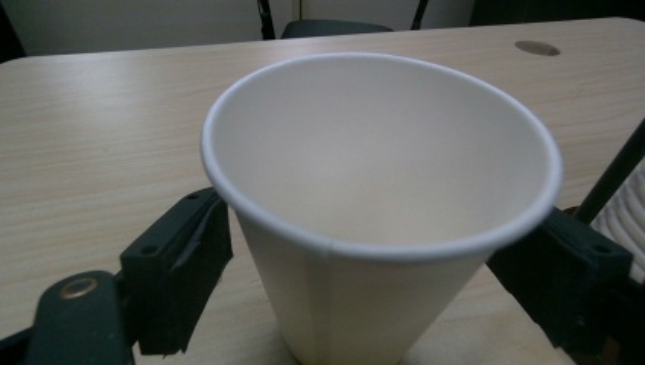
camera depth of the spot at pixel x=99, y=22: 47 in
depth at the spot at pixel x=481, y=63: 14 in
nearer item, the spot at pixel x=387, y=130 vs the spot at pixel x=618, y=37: the spot at pixel x=387, y=130
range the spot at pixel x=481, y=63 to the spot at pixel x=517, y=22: 48 in
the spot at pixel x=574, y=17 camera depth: 45 in
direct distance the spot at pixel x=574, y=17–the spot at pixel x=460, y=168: 57 in
